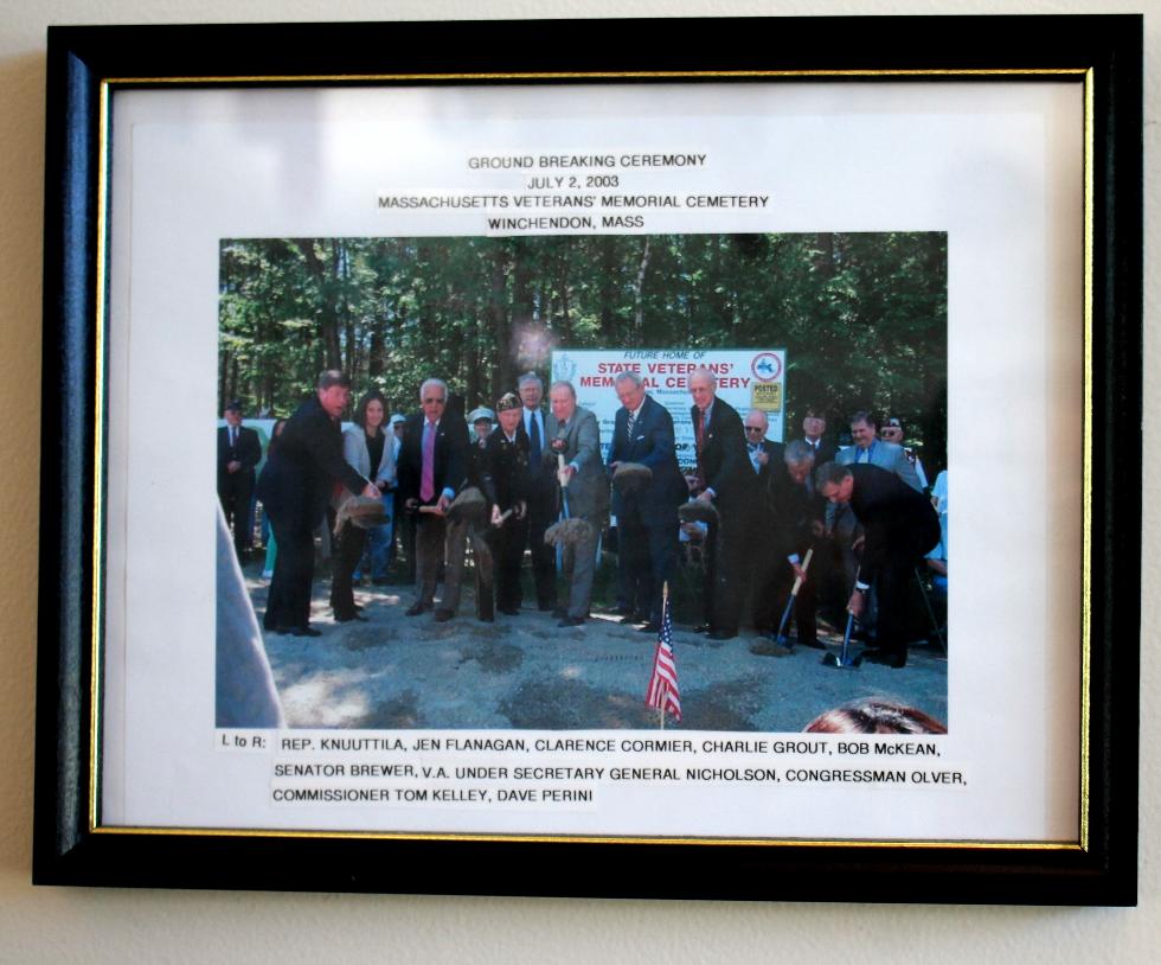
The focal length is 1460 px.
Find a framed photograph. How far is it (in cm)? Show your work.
Location: (590, 455)
Endpoints: (43, 464), (1137, 455)
Size in pixels = √((1137 - 43)² + (464 - 455)²) = 1094 px
Real size ≈ 30.4 cm
Depth = focal length × real size / size in pixels = 1460 × 30.4 / 1094 = 40.6 cm
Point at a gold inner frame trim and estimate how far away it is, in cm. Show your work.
Location: (628, 75)
Endpoints: (95, 459), (1090, 452)
Size in pixels = √((1090 - 95)² + (459 - 452)²) = 995 px
Real size ≈ 27.8 cm
Depth = focal length × real size / size in pixels = 1460 × 27.8 / 995 = 40.8 cm
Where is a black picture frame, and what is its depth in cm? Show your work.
Location: (597, 65)
Endpoints: (42, 439), (1136, 464)
Size in pixels = √((1136 - 42)² + (464 - 439)²) = 1094 px
Real size ≈ 30.2 cm
Depth = focal length × real size / size in pixels = 1460 × 30.2 / 1094 = 40.3 cm
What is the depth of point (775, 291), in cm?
40.3
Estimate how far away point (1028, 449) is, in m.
0.400
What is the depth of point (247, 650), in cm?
40.7
